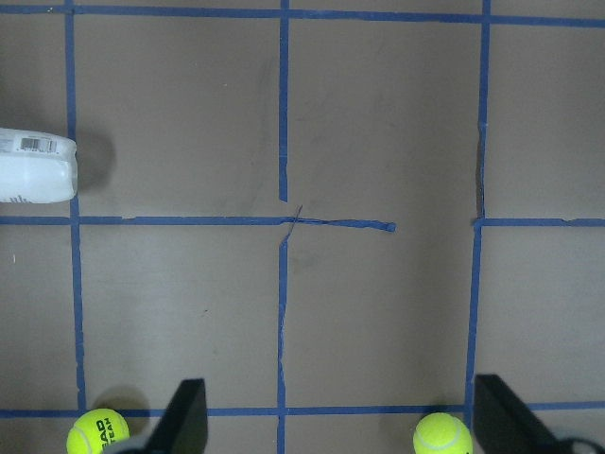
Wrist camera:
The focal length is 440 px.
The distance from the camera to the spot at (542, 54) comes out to 0.521 m.
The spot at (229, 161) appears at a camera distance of 0.517 m.
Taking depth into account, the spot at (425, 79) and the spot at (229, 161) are 0.251 m apart.
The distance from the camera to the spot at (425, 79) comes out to 0.518 m.
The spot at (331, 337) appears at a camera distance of 0.543 m.
